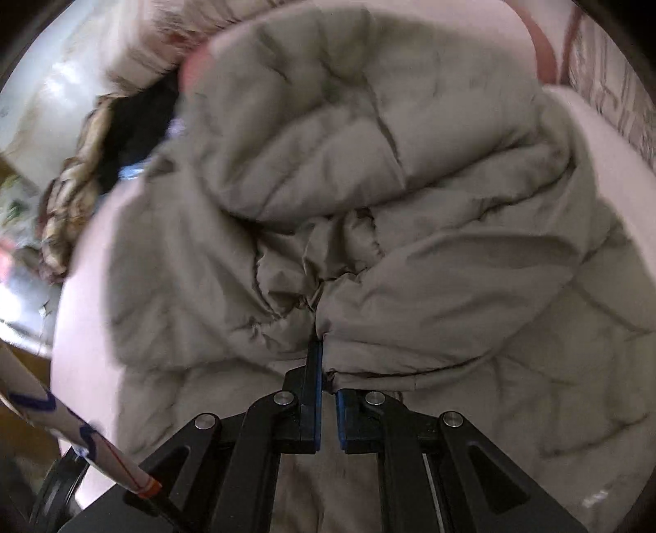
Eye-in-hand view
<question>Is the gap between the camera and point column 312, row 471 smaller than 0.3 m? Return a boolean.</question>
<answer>true</answer>
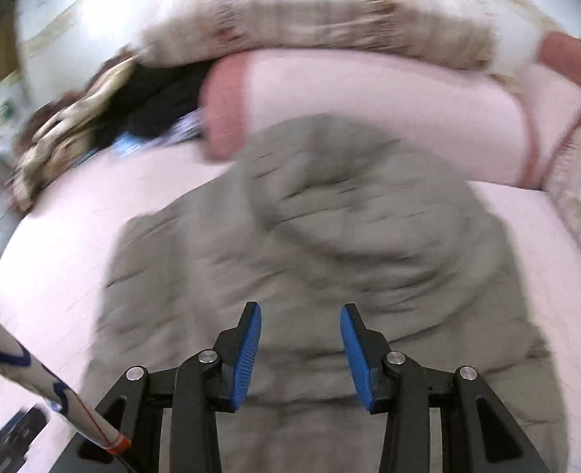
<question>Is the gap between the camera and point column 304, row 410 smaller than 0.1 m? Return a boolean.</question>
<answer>false</answer>
